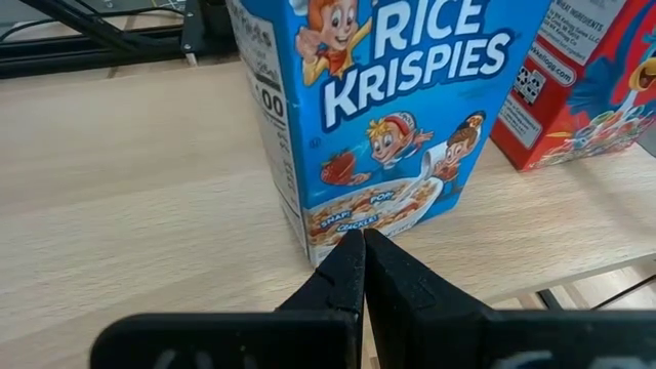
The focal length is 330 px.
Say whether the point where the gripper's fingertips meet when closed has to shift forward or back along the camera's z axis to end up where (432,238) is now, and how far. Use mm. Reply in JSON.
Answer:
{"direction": "forward", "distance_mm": 37}

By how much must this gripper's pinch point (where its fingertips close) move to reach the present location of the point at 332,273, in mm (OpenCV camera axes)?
(-11, 1, -37)

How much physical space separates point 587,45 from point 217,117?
0.179 m

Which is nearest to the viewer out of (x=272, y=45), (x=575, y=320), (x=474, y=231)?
(x=575, y=320)

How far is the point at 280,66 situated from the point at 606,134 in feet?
0.570

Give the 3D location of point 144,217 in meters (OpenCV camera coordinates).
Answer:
(-0.088, 0.015, 0.153)

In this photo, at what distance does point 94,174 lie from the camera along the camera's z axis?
169mm

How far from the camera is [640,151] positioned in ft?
0.592

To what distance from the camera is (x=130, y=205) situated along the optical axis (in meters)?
0.157

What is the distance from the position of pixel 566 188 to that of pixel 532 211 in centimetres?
2.7

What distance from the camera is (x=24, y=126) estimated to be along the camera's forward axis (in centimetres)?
19.2

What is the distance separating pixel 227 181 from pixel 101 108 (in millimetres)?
107

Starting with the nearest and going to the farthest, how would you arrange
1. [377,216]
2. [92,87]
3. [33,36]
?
1. [377,216]
2. [92,87]
3. [33,36]

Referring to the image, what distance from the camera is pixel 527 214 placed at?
0.154 m

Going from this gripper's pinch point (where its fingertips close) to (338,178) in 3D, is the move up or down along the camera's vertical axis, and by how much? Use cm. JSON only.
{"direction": "up", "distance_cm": 2.0}

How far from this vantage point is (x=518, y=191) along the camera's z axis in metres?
0.163

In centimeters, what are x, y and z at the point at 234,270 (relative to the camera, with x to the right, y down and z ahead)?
(-4.2, 3.5, 13.7)

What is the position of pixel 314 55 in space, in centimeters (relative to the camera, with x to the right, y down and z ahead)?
(-0.4, -2.6, 6.7)

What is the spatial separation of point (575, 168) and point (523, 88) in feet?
0.185

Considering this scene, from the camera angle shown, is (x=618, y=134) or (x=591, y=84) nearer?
(x=591, y=84)

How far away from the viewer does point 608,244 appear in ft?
0.476

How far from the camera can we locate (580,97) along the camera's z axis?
0.134 m

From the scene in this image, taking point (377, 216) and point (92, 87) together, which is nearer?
point (377, 216)

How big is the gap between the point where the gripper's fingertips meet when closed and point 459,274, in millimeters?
52

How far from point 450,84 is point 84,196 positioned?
17.1 centimetres

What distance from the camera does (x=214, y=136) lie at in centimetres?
18.7
